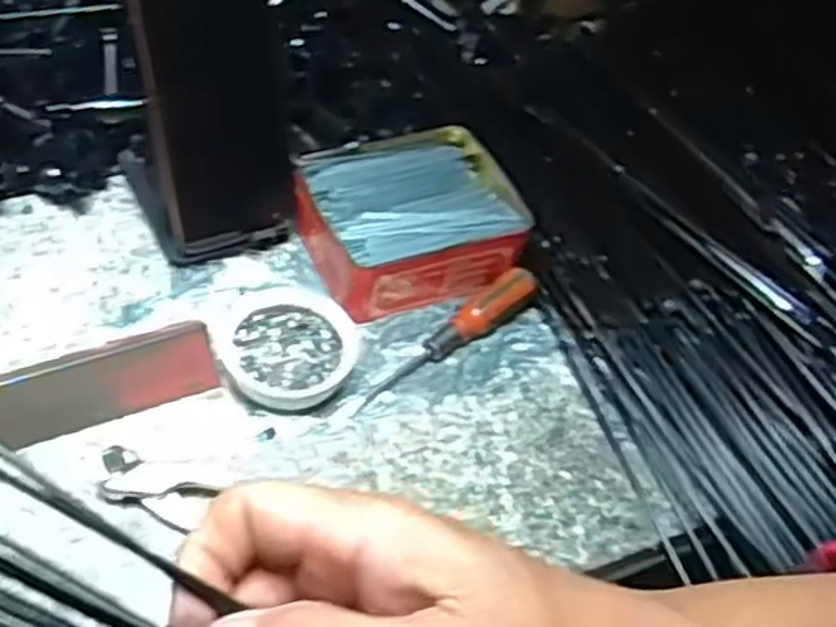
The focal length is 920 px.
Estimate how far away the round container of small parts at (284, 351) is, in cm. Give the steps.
Edge pixels: (212, 344), (361, 344)
True size across the view ≈ 8.3 cm
Apparent size = 361 - 212 = 149 px
Distance = focal length * true size / apparent size = 920 * 8.3 / 149 = 51.2 cm
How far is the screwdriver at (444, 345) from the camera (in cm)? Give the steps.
Edge pixels: (357, 410), (535, 277)
True size across the view ≈ 12.7 cm
Apparent size = sqrt((535 - 357)^2 + (410 - 277)^2) = 222 px
Distance = focal length * true size / apparent size = 920 * 12.7 / 222 = 52.6 cm
